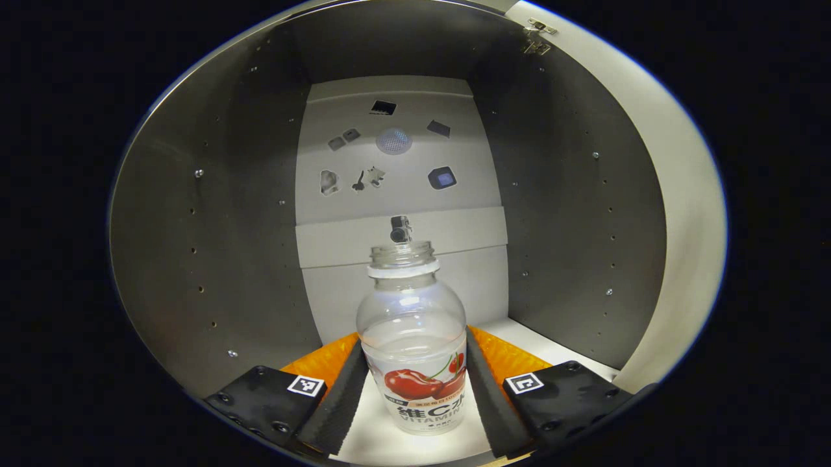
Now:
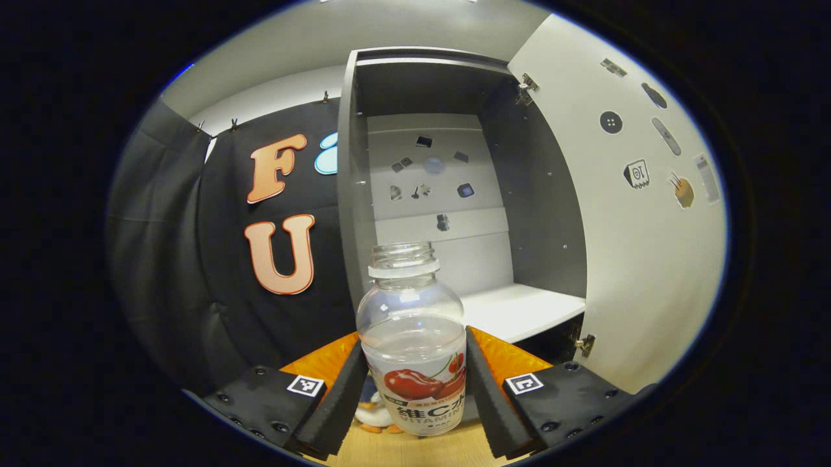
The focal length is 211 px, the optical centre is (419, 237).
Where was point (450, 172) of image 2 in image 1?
[418, 150]
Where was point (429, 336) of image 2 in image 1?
moved
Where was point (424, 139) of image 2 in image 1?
[384, 104]
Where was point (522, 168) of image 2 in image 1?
[536, 145]
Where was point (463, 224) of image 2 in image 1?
[434, 231]
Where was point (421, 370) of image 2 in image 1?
moved
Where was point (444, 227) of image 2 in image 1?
[402, 237]
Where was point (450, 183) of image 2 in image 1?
[418, 167]
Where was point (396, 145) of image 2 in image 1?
[342, 114]
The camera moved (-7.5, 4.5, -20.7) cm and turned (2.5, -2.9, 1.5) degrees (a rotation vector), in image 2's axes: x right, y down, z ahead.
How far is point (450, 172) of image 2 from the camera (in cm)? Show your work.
Match in image 1: (418, 150)
Lens distortion: too large to triangulate
Estimated depth ≈ 56.9 cm
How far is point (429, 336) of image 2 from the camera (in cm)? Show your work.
Match in image 1: it moved, so can't triangulate
Estimated depth ≈ 10.0 cm
